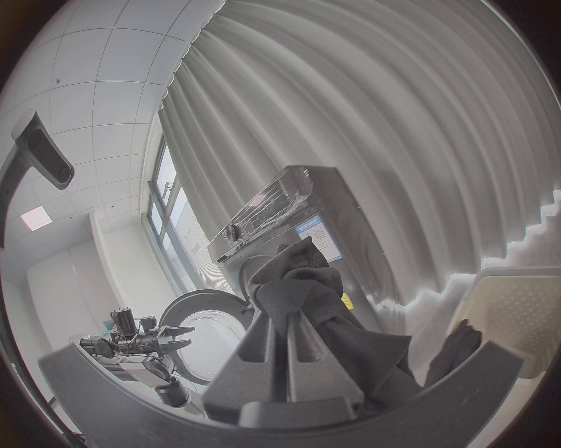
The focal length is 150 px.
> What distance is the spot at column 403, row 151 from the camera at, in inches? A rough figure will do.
~20 in
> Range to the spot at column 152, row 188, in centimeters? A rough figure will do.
~241 cm
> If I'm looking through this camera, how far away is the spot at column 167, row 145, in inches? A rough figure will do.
~52 in
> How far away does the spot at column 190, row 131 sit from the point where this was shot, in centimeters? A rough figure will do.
~110 cm
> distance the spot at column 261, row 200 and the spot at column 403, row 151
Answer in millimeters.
~647 mm
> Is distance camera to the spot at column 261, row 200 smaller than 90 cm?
Yes
